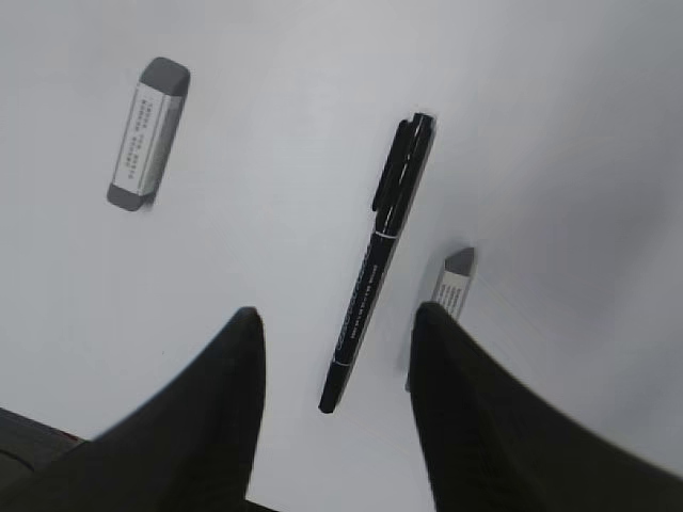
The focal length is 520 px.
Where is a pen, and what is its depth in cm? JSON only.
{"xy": [407, 157], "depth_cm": 20.1}
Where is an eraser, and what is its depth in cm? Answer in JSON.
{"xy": [162, 88], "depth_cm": 21.0}
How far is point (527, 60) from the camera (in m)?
0.192
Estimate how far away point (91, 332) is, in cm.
25.8
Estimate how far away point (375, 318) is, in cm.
23.0
